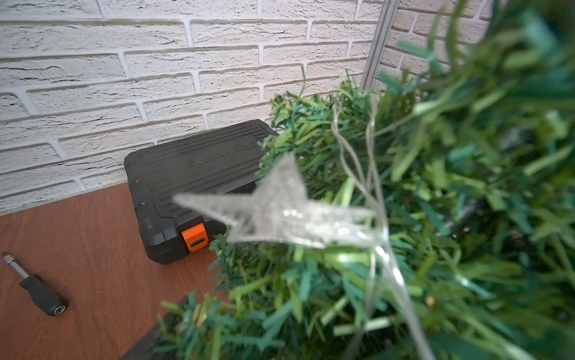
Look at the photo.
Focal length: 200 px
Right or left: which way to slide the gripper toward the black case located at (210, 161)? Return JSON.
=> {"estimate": "left"}
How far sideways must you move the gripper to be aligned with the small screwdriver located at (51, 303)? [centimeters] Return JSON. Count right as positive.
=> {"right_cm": -34.1}
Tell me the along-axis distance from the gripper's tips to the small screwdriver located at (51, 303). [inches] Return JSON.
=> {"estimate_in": 5.1}
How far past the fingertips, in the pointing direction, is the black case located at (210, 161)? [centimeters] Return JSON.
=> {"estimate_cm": 37.1}
